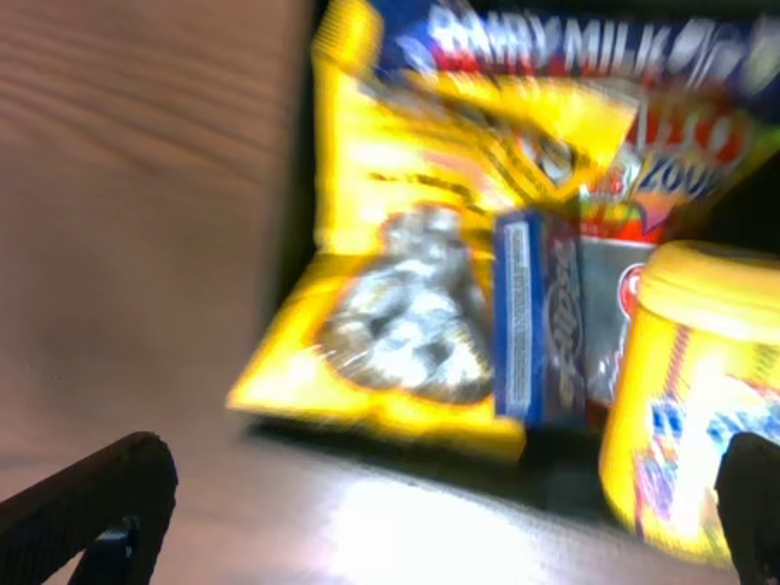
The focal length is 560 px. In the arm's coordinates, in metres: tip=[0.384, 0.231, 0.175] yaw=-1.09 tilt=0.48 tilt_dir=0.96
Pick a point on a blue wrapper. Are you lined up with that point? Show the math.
Blue wrapper: pixel (589, 42)
Where the gripper would land: (515, 369)
Offset right in the picture ≈ 0.025 m
Offset up in the picture ≈ 0.110 m
Picture right, in the arm's axes = (cos(yaw), sin(yaw)) = (cos(-1.09), sin(-1.09)) = (0.462, -0.887)
Picture up, in the arm's axes = (-sin(yaw), cos(yaw)) = (0.887, 0.462)
Move = offset right × picture right + offset up × picture up = 0.025 × (0.462, -0.887) + 0.110 × (0.887, 0.462) = (0.109, 0.029) m
Target = tip + move = (0.384, 0.231) + (0.109, 0.029) = (0.493, 0.260) m
Length of the move = √(0.109² + 0.029²) = 0.113 m
Lined up (within 0.02 m)? 0.113 ≥ 0.02, so no
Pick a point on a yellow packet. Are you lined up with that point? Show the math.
Yellow packet: pixel (397, 309)
Where the gripper would land: (515, 369)
Offset right in the picture ≈ -0.043 m
Offset up in the picture ≈ 0.021 m
Picture right, in the arm's axes = (cos(yaw), sin(yaw)) = (cos(-1.09), sin(-1.09)) = (0.462, -0.887)
Picture up, in the arm's axes = (-sin(yaw), cos(yaw)) = (0.887, 0.462)
Move = offset right × picture right + offset up × picture up = -0.043 × (0.462, -0.887) + 0.021 × (0.887, 0.462) = (-0.001, 0.048) m
Target = tip + move = (0.384, 0.231) + (-0.001, 0.048) = (0.383, 0.279) m
Length of the move = √((-0.001)² + 0.048²) = 0.048 m
Lined up (within 0.02 m)? 0.048 ≥ 0.02, so no
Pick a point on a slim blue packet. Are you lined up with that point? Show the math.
Slim blue packet: pixel (522, 316)
Where the gripper would land: (515, 369)
Offset right in the picture ≈ 0.002 m
Offset up in the picture ≈ 0.019 m
Picture right, in the arm's axes = (cos(yaw), sin(yaw)) = (cos(-1.09), sin(-1.09)) = (0.462, -0.887)
Picture up, in the arm's axes = (-sin(yaw), cos(yaw)) = (0.887, 0.462)
Move = offset right × picture right + offset up × picture up = 0.002 × (0.462, -0.887) + 0.019 × (0.887, 0.462) = (0.018, 0.007) m
Target = tip + move = (0.384, 0.231) + (0.018, 0.007) = (0.402, 0.238) m
Length of the move = √(0.018² + 0.007²) = 0.019 m
Lined up (within 0.02 m)? 0.019 < 0.02, so yes
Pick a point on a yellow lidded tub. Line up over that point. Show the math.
Yellow lidded tub: pixel (725, 394)
Where the gripper would land: (515, 369)
Offset right in the picture ≈ 0.065 m
Offset up in the picture ≈ -0.001 m
Picture right, in the arm's axes = (cos(yaw), sin(yaw)) = (cos(-1.09), sin(-1.09)) = (0.462, -0.887)
Picture up, in the arm's axes = (-sin(yaw), cos(yaw)) = (0.887, 0.462)
Move = offset right × picture right + offset up × picture up = 0.065 × (0.462, -0.887) + (-0.001) × (0.887, 0.462) = (0.029, -0.058) m
Target = tip + move = (0.384, 0.231) + (0.029, -0.058) = (0.413, 0.173) m
Length of the move = √(0.029² + (-0.058)²) = 0.065 m
Lined up to begin with (within 0.02 m)? 0.065 ≥ 0.02, so no
